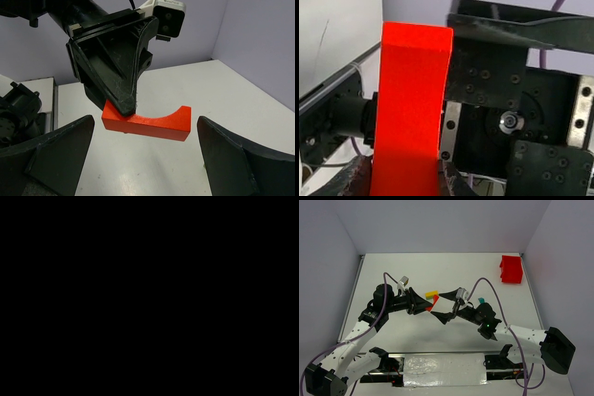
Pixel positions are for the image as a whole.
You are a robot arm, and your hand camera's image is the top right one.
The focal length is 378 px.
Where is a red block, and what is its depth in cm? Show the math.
Location: (408, 135)
Opposite edges: (375, 128), (440, 133)
Apparent span = √((440 - 375)² + (133 - 128)²) = 65 px
True span ≈ 2.5 cm
Distance from the camera = focal length × true span / apparent span = 378 × 2.5 / 65 = 14.5 cm
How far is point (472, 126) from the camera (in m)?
0.249
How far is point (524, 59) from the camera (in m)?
0.226
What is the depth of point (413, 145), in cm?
14.5
